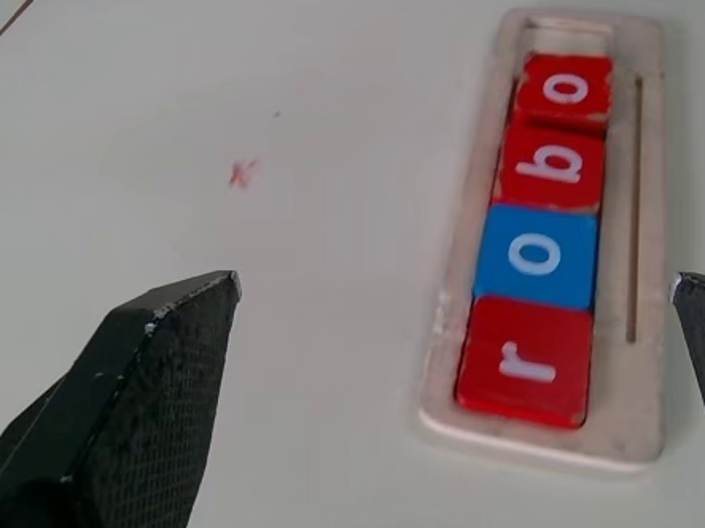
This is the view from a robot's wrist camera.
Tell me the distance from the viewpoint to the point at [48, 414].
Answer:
64 mm
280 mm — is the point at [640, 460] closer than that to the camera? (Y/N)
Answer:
Y
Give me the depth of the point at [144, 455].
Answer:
70 mm
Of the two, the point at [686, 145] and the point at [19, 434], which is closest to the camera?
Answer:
The point at [19, 434]
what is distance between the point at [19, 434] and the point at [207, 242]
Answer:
133 mm
